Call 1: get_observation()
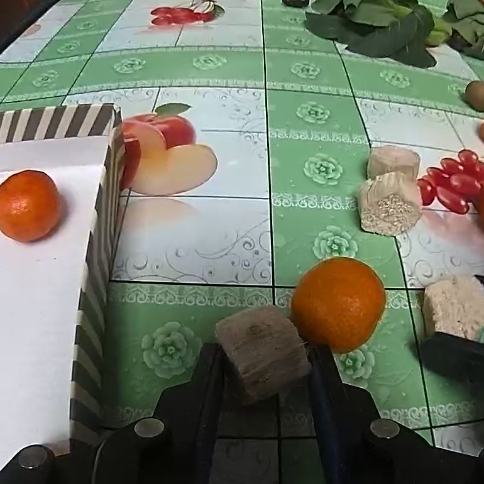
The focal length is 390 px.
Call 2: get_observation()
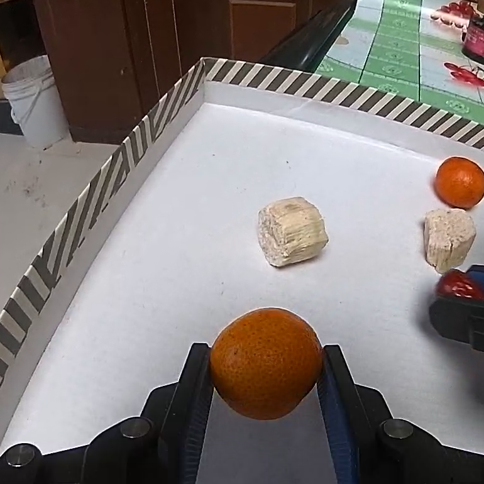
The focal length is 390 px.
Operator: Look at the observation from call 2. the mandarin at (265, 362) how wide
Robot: about 33 millimetres
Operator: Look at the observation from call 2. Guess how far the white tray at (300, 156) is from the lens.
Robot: about 230 millimetres
